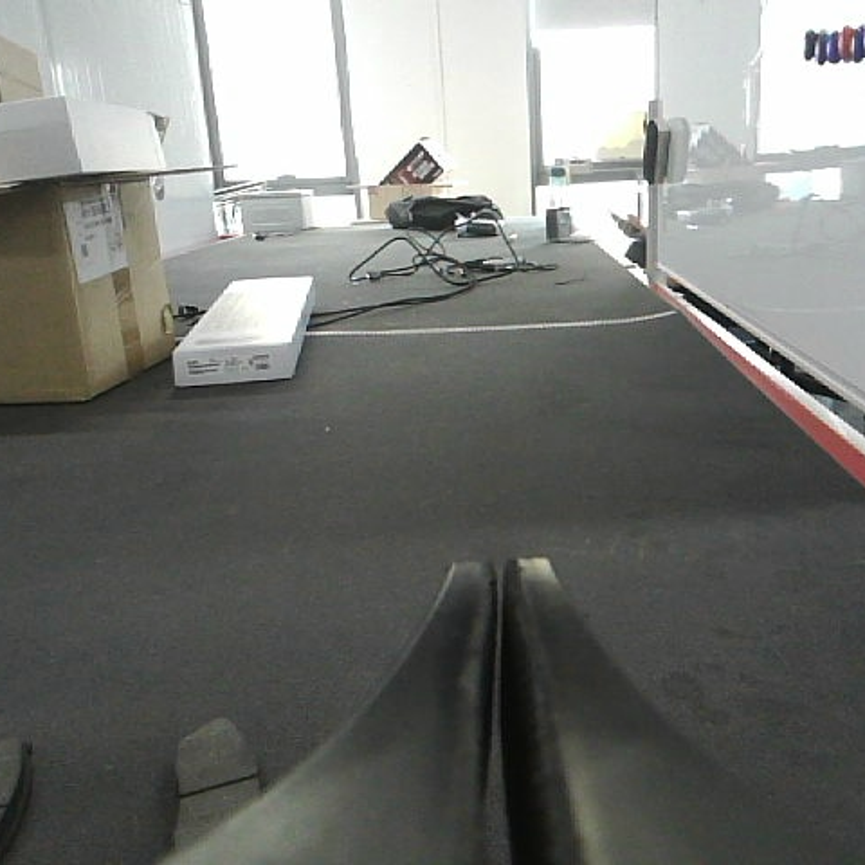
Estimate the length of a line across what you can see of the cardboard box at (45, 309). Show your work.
Real span ≈ 24.2 cm
Endpoints: (41, 184), (48, 400)
Apparent span = sqrt((48 - 41)^2 + (400 - 184)^2) = 216 px
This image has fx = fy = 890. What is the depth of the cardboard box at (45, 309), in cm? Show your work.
Depth = focal length * real span / apparent span = 890 * 24.2 / 216 = 99.7 cm
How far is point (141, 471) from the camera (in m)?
0.80
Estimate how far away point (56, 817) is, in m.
0.38
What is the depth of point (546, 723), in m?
0.08
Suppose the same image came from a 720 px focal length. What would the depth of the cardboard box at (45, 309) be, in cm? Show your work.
Depth = focal length * real span / apparent span = 720 * 24.2 / 216 = 80.7 cm
